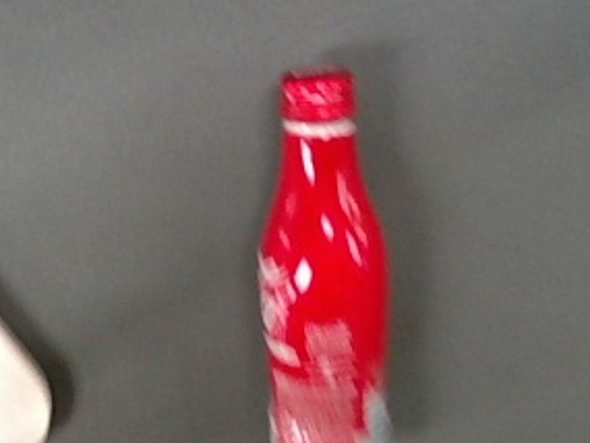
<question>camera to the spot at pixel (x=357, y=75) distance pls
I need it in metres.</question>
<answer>About 0.317 m.</answer>
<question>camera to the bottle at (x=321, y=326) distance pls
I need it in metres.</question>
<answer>About 0.300 m.</answer>
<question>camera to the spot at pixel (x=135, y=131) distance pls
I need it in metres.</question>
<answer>About 0.327 m.</answer>
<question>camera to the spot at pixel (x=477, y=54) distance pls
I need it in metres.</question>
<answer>About 0.314 m.</answer>
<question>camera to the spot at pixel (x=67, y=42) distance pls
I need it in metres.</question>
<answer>About 0.315 m.</answer>
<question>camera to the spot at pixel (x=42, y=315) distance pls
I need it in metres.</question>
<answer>About 0.355 m.</answer>
